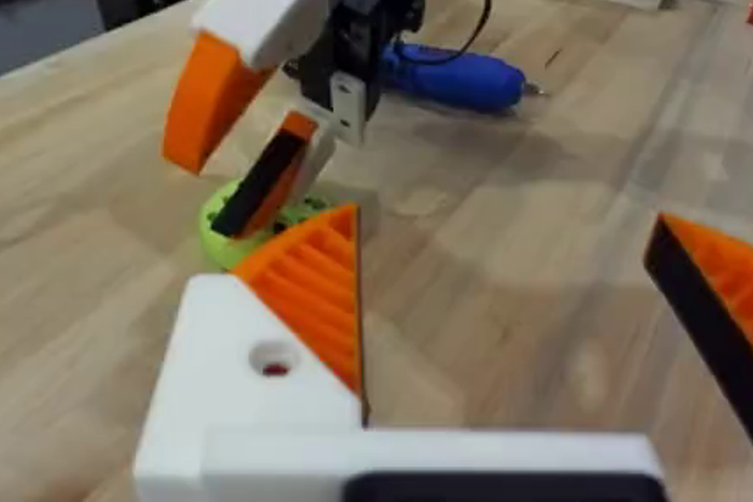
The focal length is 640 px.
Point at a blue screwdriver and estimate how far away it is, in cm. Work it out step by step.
Location: (469, 81)
Edges: (454, 106), (465, 53)
Size in pixels = √((465 − 454)² + (106 − 53)²) = 54 px
Physical size ≈ 4.7 cm
Depth = focal length × physical size ÷ size in pixels = 640 × 4.7 ÷ 54 = 55.7 cm
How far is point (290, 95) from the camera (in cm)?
58.9
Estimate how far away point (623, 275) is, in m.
0.413
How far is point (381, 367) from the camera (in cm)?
35.3
